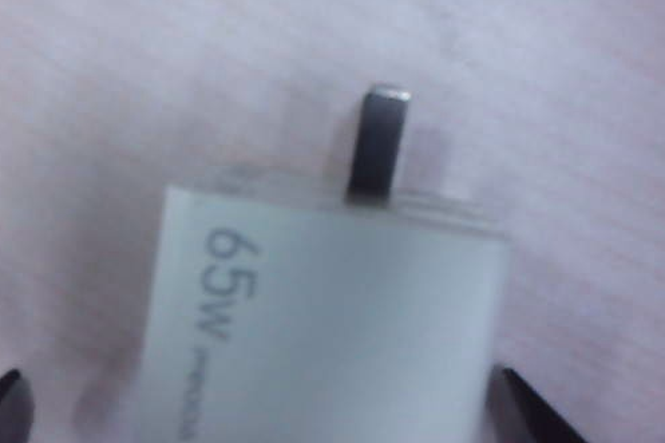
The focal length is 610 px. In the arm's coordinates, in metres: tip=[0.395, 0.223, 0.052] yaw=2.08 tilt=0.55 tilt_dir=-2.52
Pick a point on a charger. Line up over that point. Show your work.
Charger: at (327, 332)
Where the gripper would land: (262, 379)
Error right in the picture ≈ 0.011 m
Error up in the picture ≈ 0.016 m
Picture right, in the arm's axes = (cos(yaw), sin(yaw)) = (cos(2.08), sin(2.08)) = (-0.487, 0.873)
Picture up, in the arm's axes = (-sin(yaw), cos(yaw)) = (-0.873, -0.487)
Move = error right · picture right + error up · picture up = 0.011 · (-0.487, 0.873) + 0.016 · (-0.873, -0.487) = (-0.019, 0.002) m
Goal = tip + move = (0.395, 0.223) + (-0.019, 0.002) = (0.376, 0.225) m
Distance to move = √((-0.019)² + 0.002²) = 0.019 m
Already lined up (within 0.02 m)? 0.019 < 0.02, so yes
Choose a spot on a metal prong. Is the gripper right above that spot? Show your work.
Metal prong: at (379, 139)
Where the gripper would land: (262, 379)
Error right in the picture ≈ 0.017 m
Error up in the picture ≈ 0.037 m
Picture right, in the arm's axes = (cos(yaw), sin(yaw)) = (cos(2.08), sin(2.08)) = (-0.487, 0.873)
Picture up, in the arm's axes = (-sin(yaw), cos(yaw)) = (-0.873, -0.487)
Move = error right · picture right + error up · picture up = 0.017 · (-0.487, 0.873) + 0.037 · (-0.873, -0.487) = (-0.041, -0.003) m
Goal = tip + move = (0.395, 0.223) + (-0.041, -0.003) = (0.354, 0.220) m
Distance to move = √((-0.041)² + (-0.003)²) = 0.041 m
Lined up (within 0.02 m)? 0.041 ≥ 0.02, so no
